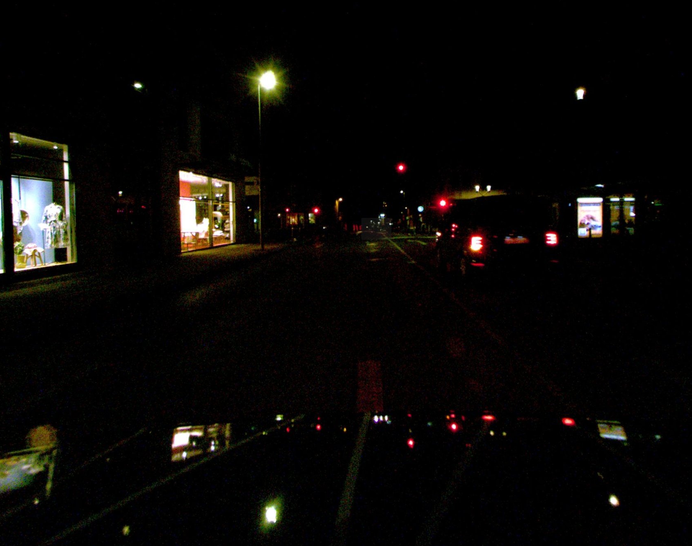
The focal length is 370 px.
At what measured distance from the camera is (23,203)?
33.1 feet

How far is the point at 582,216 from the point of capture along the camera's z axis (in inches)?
660

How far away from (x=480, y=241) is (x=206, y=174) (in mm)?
14755

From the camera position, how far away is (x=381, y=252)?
17.7 m

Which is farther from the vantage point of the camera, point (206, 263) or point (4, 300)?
point (206, 263)

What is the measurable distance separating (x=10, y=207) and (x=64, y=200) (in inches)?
103

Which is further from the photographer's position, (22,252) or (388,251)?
(388,251)

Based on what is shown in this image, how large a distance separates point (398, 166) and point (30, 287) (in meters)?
28.0

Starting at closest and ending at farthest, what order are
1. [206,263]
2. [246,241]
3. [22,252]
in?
[22,252] < [206,263] < [246,241]

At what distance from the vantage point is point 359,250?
1887 centimetres

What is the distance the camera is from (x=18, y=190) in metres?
9.89

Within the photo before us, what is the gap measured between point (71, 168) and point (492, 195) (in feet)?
114

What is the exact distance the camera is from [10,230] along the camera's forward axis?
9082 mm

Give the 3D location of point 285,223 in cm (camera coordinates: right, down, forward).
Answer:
(-828, -737, 5341)

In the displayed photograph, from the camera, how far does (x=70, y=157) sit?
409 inches

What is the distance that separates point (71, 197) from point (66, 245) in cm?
133

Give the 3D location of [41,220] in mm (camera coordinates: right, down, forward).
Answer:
(-8021, -1463, 10388)

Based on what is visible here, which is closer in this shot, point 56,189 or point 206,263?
point 56,189

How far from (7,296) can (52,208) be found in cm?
409

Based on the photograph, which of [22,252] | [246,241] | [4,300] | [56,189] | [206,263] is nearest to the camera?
[4,300]

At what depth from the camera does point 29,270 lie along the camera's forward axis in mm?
10188

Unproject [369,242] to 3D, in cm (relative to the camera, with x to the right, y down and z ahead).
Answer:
(179, -220, 2543)

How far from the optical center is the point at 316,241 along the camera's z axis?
91.1 feet
